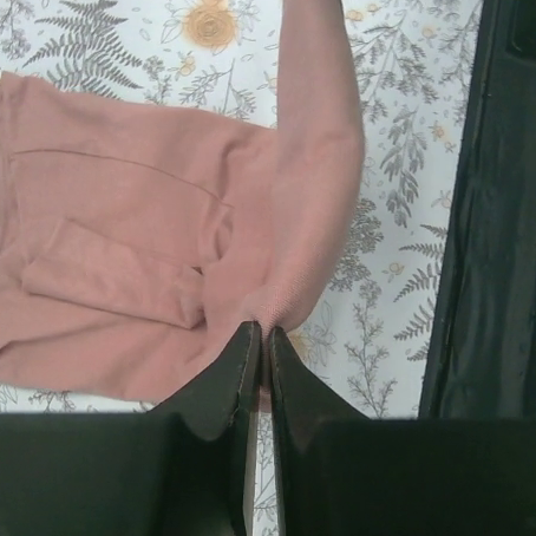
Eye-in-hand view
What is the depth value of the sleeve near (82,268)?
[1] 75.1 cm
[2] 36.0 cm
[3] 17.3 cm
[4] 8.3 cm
[2]

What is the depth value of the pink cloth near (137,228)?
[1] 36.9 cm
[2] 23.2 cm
[1]

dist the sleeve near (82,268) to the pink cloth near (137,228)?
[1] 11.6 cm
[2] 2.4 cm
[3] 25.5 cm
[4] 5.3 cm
[4]

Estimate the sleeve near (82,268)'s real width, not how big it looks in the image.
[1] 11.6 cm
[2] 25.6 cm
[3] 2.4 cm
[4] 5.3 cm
[4]

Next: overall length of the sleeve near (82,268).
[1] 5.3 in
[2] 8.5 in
[1]

